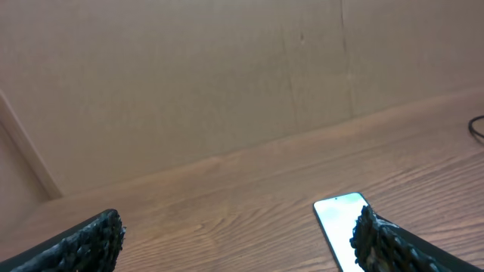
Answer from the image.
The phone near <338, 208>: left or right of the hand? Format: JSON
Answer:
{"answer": "right"}
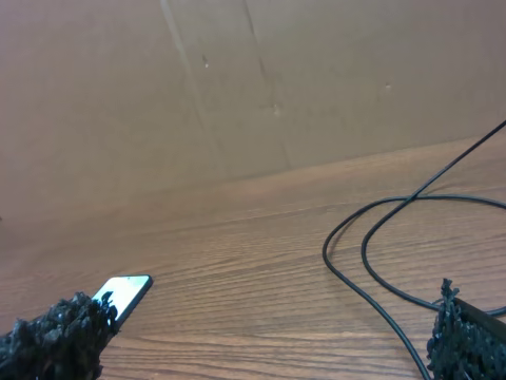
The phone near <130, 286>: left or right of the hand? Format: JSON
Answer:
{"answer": "left"}
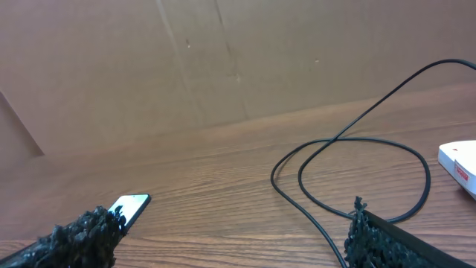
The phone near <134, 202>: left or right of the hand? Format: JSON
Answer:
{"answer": "left"}
